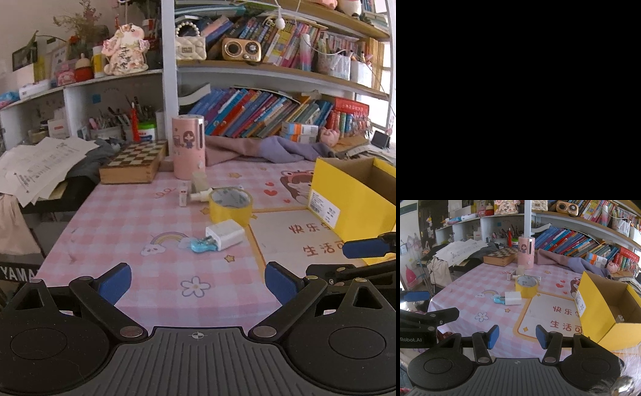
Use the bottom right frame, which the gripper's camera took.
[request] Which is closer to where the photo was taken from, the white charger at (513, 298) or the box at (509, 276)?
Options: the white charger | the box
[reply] the white charger
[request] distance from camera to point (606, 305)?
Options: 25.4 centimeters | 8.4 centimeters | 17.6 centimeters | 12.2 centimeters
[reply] 17.6 centimeters
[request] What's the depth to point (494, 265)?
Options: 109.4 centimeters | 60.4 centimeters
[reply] 60.4 centimeters
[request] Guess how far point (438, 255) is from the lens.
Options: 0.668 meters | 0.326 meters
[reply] 0.668 meters
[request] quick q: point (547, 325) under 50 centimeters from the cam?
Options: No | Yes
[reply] Yes
